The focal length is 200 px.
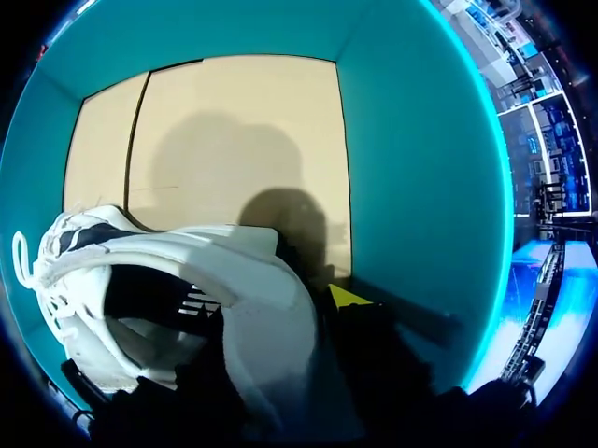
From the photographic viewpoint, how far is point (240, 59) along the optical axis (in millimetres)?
150

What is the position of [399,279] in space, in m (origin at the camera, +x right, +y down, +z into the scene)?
(0.057, 0.038, 0.103)

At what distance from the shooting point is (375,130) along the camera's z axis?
0.396ft

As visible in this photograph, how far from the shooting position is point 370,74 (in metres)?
0.112

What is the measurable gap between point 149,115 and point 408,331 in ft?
0.900

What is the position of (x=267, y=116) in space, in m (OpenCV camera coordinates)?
(-0.031, -0.087, 0.157)

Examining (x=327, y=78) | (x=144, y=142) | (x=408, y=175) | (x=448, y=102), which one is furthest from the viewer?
(x=327, y=78)

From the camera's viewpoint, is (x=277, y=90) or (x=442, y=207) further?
(x=277, y=90)

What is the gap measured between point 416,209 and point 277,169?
0.111m

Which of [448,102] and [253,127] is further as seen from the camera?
[253,127]

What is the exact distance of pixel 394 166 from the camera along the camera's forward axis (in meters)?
0.105

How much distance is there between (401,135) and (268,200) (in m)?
0.109

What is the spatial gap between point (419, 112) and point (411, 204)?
4.9 centimetres

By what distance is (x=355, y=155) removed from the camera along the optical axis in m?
0.153

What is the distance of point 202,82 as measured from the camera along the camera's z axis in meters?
0.143

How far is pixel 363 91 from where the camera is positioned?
12.7cm

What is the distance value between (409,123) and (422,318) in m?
0.103

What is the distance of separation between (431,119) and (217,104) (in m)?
0.168

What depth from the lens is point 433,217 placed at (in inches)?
3.07

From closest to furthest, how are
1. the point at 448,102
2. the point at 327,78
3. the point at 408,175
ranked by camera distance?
the point at 448,102 < the point at 408,175 < the point at 327,78

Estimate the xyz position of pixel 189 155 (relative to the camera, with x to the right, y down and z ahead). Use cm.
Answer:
(-9.8, -5.2, 14.4)

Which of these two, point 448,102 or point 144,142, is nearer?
point 448,102

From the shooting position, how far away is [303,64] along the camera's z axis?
162 millimetres
